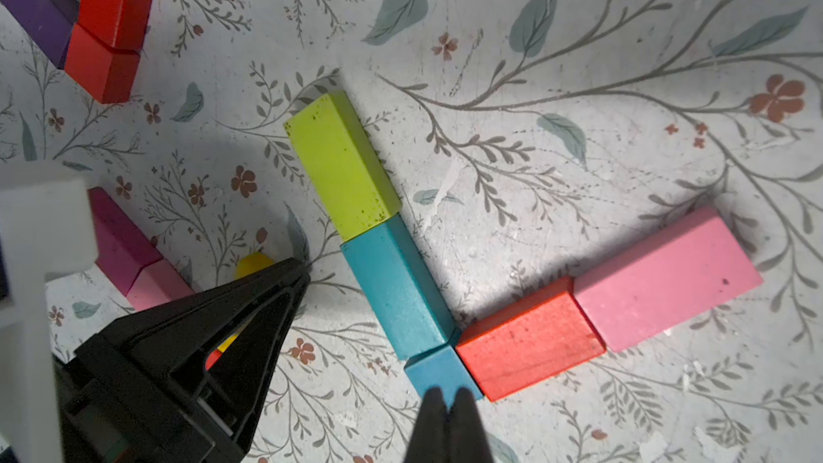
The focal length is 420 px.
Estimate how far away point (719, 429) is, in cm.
17.8
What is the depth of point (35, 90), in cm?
26.4
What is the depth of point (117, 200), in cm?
26.1
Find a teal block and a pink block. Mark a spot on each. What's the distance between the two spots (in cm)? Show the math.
Teal block: at (381, 253), depth ≈ 19.4 cm
Pink block: at (685, 268), depth ≈ 15.6 cm
Offset in the image plane ≈ 11.9 cm
Depth offset = 19.4 − 15.6 = 3.8 cm
Distance = √(offset in the image plane² + depth offset²) = √(11.9² + 3.8²) = 12.5 cm
